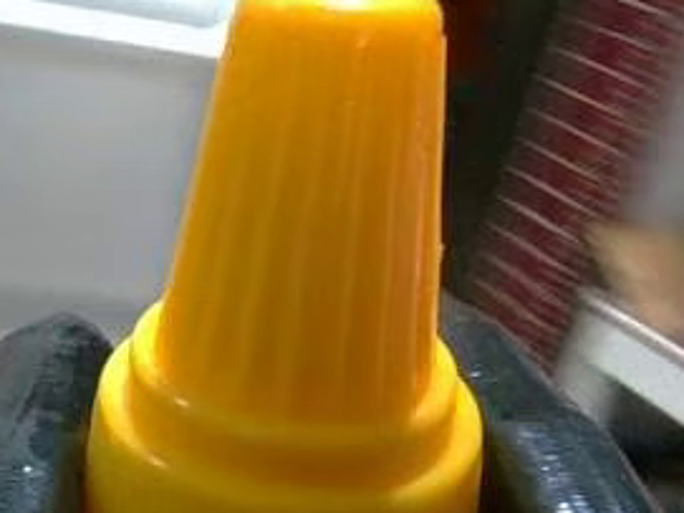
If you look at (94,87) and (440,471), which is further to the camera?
(94,87)

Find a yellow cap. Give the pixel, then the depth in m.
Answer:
(288, 375), 0.064 m

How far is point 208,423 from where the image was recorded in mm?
65

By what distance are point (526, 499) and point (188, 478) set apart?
0.076ft

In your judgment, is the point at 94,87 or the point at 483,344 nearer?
the point at 483,344

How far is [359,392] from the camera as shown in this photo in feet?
0.215

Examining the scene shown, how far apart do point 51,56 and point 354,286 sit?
1.702ft

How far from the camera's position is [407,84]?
0.064m

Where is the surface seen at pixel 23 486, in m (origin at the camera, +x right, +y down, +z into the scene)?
(-0.021, 0.015, 0.064)

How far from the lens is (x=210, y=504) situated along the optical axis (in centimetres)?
6.5

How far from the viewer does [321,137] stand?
6.3 cm

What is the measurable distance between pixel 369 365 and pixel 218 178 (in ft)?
0.050

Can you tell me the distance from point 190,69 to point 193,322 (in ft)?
1.682

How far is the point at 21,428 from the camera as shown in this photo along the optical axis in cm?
7.0

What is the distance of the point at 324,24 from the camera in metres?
0.063

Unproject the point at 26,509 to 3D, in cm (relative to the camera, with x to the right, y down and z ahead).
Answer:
(-2.0, 1.6, 6.2)

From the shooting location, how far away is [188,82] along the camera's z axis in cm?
57.5
